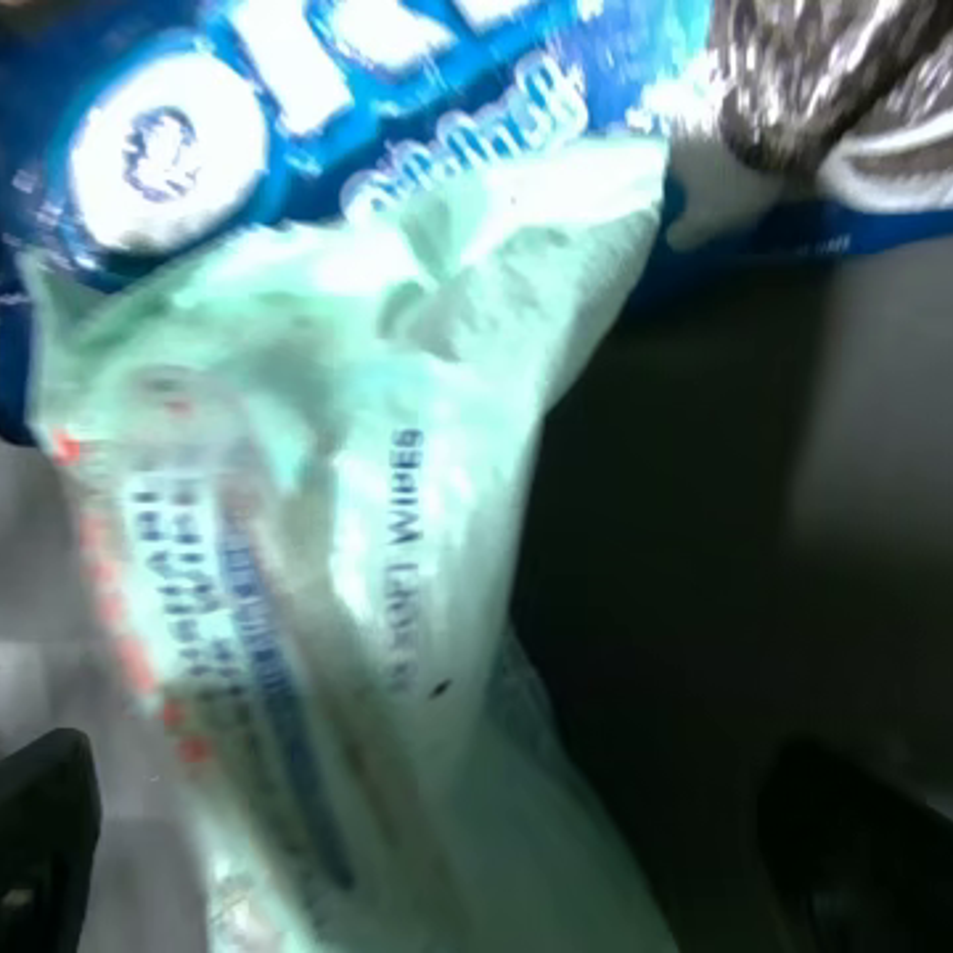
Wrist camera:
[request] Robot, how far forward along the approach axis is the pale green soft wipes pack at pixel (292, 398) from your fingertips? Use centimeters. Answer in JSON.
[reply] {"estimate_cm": 1}
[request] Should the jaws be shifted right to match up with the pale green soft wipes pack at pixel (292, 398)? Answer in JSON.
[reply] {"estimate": false}
